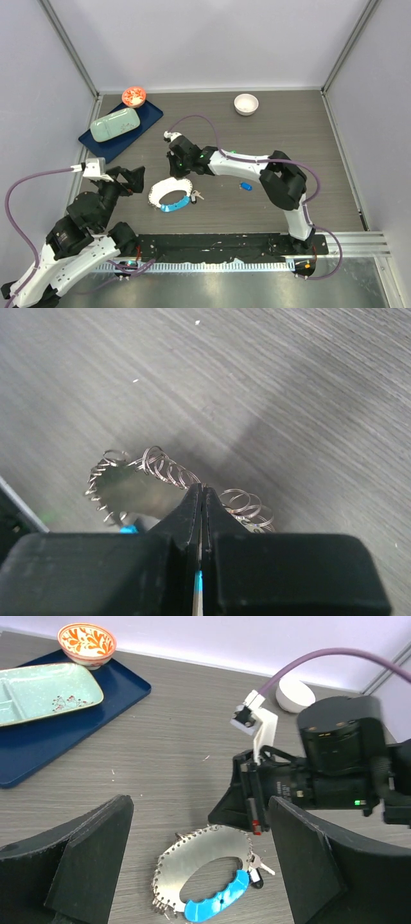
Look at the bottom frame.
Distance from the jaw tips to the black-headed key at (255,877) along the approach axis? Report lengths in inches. 2 in
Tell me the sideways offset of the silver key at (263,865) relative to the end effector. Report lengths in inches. Right: 4 in
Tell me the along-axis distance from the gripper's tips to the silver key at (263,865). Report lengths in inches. 3 in
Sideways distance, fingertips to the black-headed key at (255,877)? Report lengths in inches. Right: 3 in
